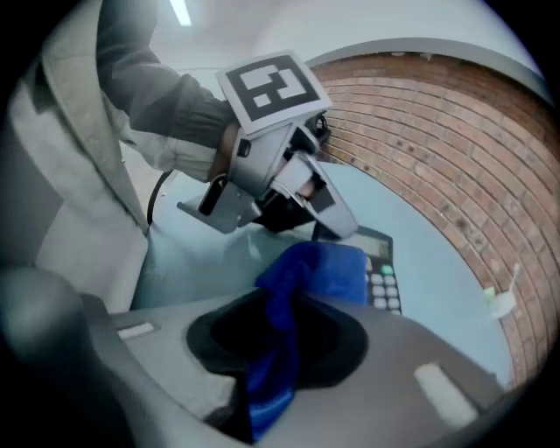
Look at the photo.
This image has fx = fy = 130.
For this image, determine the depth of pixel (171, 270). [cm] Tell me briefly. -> Approximately 12.5 centimeters.
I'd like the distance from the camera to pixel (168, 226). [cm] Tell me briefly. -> Somewhere near 17.1 centimeters.
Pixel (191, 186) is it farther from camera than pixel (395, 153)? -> no
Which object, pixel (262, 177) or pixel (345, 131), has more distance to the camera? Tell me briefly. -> Pixel (345, 131), by depth.
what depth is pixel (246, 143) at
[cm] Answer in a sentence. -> I'd say 7.5 centimeters.
